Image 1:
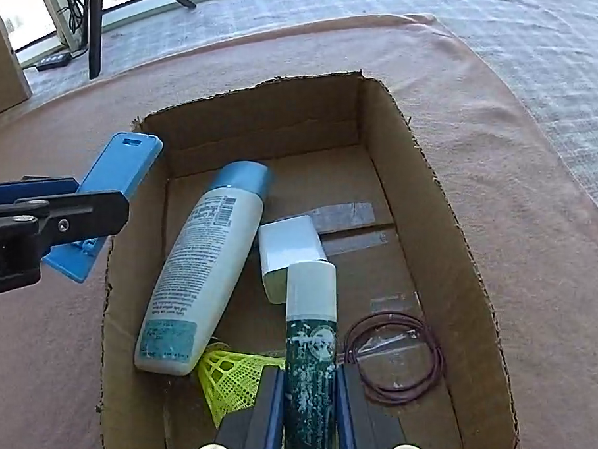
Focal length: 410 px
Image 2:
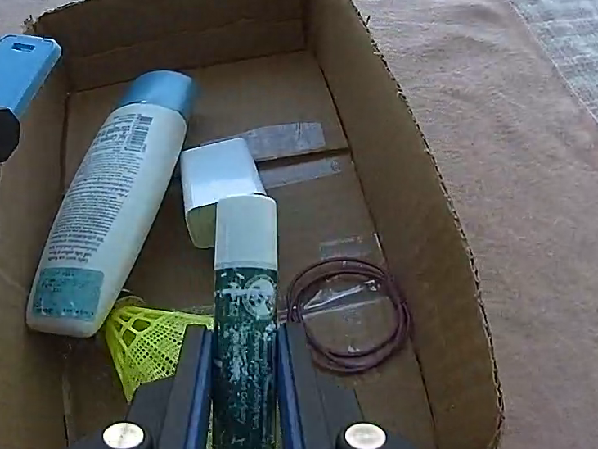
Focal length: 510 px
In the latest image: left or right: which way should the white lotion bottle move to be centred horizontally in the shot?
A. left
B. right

B

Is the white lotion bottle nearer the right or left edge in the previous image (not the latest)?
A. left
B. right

A

